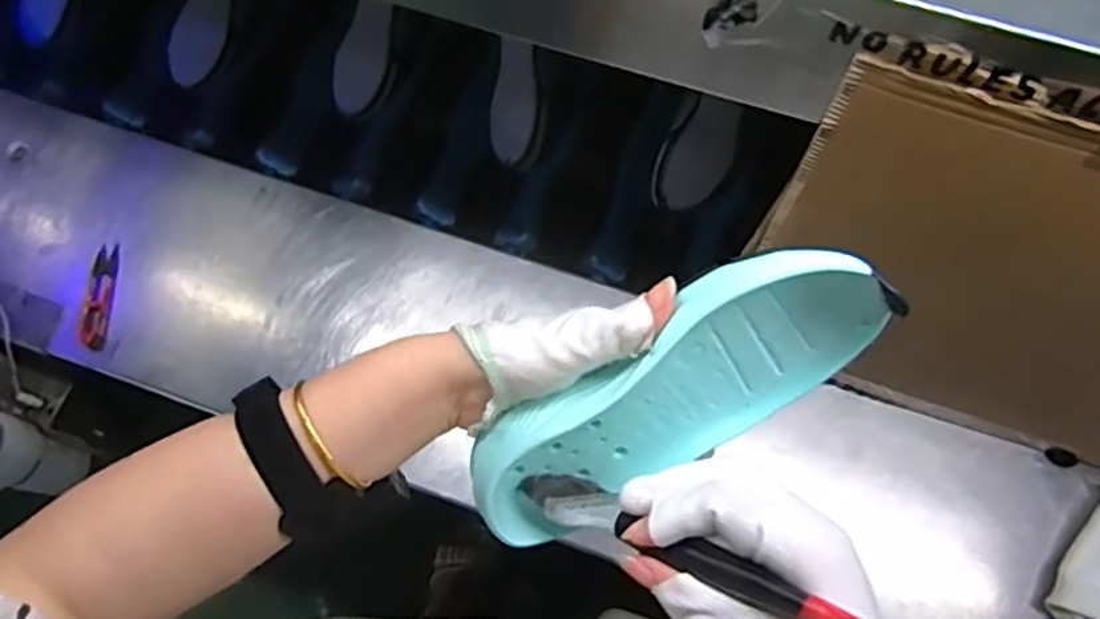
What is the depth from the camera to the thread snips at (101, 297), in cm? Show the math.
Edge pixels: (114, 244), (93, 351)
Real size across the view: about 10.5 cm
Size in the image = sqrt((114 - 93)^2 + (351 - 244)^2) = 109 px
Focal length: about 750 px
Depth = focal length * real size / size in the image = 750 * 10.5 / 109 = 72.2 cm
